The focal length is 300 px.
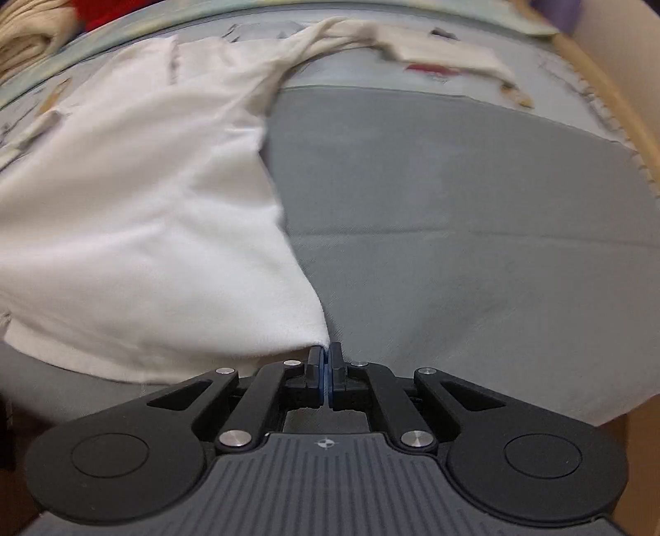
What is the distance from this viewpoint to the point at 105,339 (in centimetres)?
15.1

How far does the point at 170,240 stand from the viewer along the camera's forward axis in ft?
0.54

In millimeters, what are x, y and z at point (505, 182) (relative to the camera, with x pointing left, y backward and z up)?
(-168, -246, 89)

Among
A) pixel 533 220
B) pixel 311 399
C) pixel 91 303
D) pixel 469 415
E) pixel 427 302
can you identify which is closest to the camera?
pixel 469 415

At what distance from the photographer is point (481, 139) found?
0.27 m

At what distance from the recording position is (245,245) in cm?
16.3

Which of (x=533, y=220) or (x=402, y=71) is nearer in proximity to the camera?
(x=533, y=220)

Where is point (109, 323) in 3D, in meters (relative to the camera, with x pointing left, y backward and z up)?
(0.127, -0.149, -0.027)

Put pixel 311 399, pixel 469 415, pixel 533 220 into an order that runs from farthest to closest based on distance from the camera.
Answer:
pixel 533 220 > pixel 311 399 > pixel 469 415

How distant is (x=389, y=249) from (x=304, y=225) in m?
0.06

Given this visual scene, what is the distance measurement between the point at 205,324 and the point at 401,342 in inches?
4.56

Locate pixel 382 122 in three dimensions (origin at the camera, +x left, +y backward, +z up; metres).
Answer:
(-0.054, -0.270, 0.149)

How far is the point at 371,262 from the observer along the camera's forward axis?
20.8 centimetres

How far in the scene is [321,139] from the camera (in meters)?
0.26

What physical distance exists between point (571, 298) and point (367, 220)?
187 mm

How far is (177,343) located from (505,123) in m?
0.39

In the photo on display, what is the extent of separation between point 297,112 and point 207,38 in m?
0.30

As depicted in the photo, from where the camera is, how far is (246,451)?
0.05 m

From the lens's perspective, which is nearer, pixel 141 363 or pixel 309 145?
pixel 141 363

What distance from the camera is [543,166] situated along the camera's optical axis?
0.26m

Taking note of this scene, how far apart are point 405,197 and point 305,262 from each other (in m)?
0.10

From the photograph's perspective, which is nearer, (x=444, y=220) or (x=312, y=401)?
(x=312, y=401)

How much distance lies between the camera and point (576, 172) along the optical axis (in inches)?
10.39
